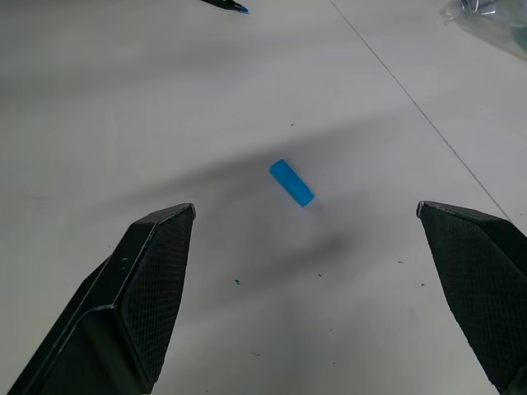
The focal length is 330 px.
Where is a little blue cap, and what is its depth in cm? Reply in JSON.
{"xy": [281, 170], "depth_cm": 22.0}
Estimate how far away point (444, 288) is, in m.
0.090
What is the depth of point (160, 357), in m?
0.073
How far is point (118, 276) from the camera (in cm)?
6.1
